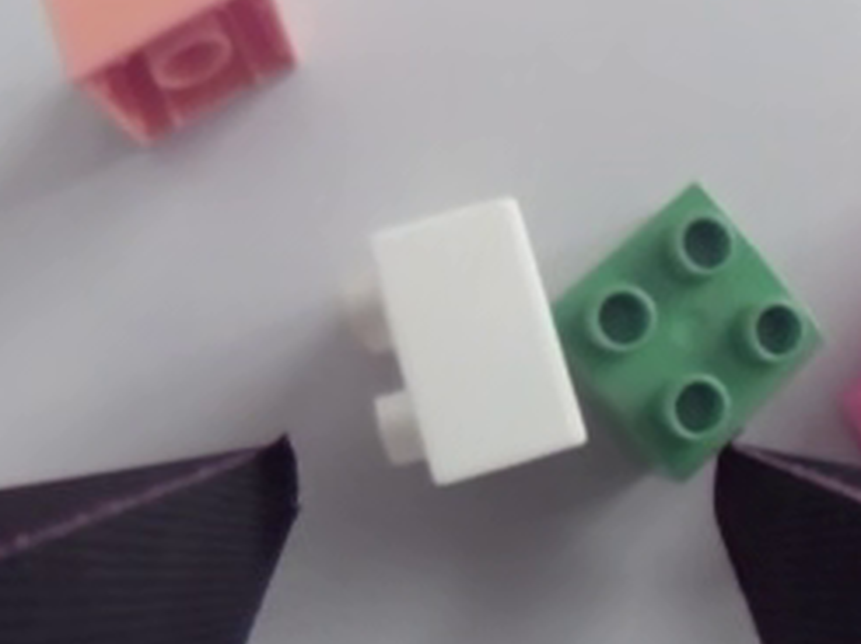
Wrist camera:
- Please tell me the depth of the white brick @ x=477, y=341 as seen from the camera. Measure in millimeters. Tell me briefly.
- The camera sees the white brick @ x=477, y=341 at a depth of 94 mm.
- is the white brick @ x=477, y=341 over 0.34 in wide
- Yes
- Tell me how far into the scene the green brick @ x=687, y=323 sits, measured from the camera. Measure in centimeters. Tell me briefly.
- The green brick @ x=687, y=323 sits 10.8 cm from the camera.
